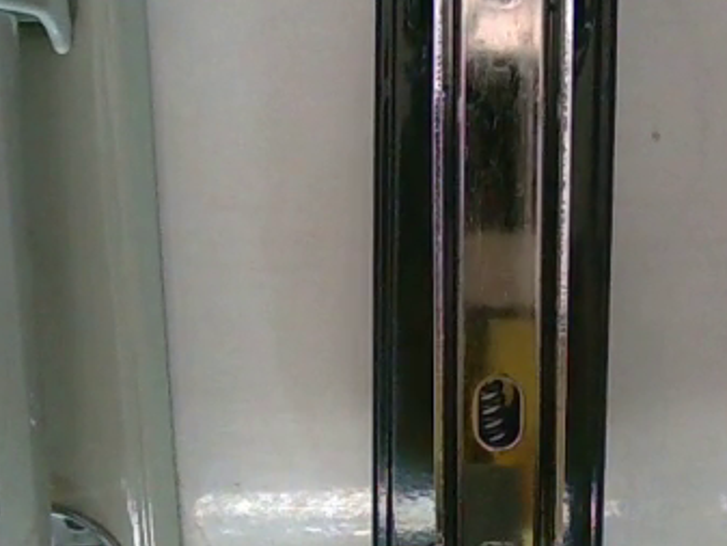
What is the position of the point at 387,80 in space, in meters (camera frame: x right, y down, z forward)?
(0.003, -0.022, 0.100)

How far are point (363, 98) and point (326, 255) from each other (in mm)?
24

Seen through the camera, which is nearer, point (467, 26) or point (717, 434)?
point (467, 26)

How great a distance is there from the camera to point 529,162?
0.314 feet

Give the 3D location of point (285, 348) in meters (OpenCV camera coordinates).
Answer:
(-0.012, 0.012, 0.135)

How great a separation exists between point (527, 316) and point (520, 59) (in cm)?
2.9

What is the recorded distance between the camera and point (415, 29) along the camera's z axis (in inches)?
3.84

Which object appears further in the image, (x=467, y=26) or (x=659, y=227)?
(x=659, y=227)

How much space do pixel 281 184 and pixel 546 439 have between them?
5.7cm

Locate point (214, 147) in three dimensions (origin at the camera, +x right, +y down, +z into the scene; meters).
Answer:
(-0.022, -0.019, 0.131)

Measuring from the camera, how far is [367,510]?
0.138 metres

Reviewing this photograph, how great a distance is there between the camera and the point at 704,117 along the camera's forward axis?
11.9 centimetres

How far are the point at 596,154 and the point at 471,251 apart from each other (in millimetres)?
18

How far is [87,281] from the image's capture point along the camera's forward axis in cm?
12.9

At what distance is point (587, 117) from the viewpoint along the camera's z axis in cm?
9.6

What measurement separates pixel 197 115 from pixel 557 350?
0.216ft

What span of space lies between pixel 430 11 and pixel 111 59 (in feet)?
0.169

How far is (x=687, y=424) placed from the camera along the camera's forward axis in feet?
0.417

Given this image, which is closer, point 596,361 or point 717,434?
point 596,361

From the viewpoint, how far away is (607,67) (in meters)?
0.096

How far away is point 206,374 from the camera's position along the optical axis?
0.452ft
